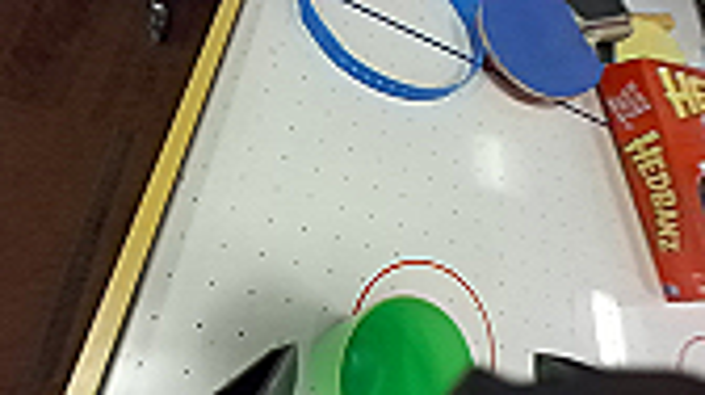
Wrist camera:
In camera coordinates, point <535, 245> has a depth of 37 cm.
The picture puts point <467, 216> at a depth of 35 cm.
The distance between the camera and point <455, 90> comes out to 38 cm.
